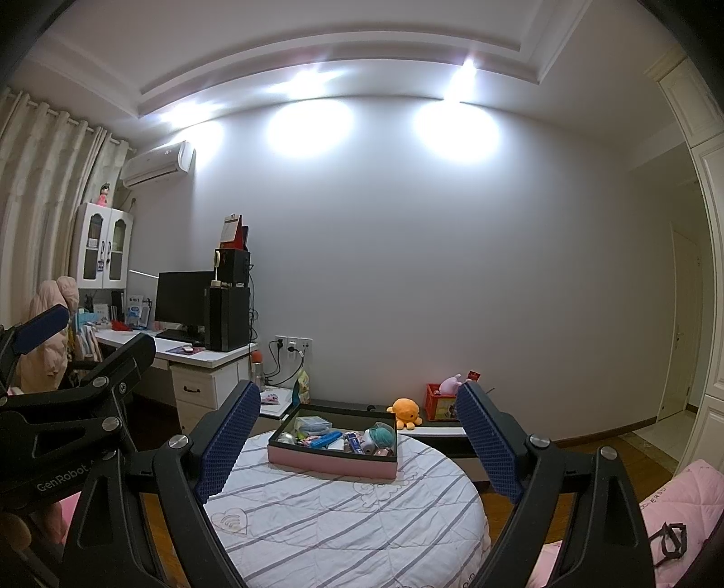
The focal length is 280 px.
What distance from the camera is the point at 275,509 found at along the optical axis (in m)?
0.374

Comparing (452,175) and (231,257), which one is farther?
(452,175)

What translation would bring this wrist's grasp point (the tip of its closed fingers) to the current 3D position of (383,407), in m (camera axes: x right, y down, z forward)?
(0.159, 0.539, 1.442)

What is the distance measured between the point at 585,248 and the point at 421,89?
5.355 feet

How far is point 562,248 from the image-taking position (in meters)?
1.500

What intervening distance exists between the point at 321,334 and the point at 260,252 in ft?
2.168

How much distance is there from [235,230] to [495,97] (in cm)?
199.9

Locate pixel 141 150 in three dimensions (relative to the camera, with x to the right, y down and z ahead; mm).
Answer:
(-2185, -1620, 1842)

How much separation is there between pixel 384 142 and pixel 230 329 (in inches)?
59.64

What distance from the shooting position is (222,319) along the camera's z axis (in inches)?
55.18

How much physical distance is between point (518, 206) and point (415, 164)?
0.741 m

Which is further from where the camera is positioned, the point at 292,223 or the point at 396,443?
the point at 292,223

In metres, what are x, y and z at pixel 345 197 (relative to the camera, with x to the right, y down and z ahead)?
(-0.067, -0.695, 1.632)

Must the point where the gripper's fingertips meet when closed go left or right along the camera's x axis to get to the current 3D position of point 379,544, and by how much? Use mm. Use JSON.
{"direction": "right", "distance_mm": 34}

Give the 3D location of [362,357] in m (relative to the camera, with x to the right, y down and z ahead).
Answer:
(0.036, 0.281, 1.658)

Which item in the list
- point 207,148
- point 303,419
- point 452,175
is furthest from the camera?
point 207,148

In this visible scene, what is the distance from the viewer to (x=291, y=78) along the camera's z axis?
1.372 meters

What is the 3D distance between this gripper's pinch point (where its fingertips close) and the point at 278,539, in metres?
0.377

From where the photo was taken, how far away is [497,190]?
1534 millimetres

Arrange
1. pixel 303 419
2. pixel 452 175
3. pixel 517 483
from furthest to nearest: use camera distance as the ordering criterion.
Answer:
pixel 452 175, pixel 303 419, pixel 517 483

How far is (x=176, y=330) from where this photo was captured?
169.6cm

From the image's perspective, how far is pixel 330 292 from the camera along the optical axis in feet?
5.455

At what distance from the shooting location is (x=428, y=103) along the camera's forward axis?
1549 millimetres

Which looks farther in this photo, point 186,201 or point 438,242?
point 186,201

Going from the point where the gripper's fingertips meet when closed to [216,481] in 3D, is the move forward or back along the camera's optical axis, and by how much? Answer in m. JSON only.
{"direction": "back", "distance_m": 0.056}

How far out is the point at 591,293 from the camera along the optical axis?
1.483 meters

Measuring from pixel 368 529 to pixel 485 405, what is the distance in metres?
0.403
